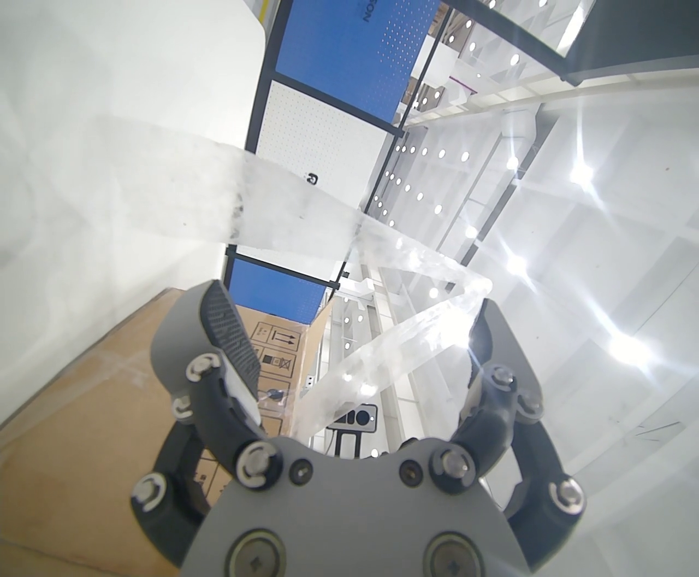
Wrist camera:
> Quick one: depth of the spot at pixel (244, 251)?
95.3in
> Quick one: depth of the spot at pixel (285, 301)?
105.4in
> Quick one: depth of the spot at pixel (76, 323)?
6.4in
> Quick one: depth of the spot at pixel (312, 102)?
74.0in
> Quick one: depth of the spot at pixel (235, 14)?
8.4in
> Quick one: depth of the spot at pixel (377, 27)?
66.3in
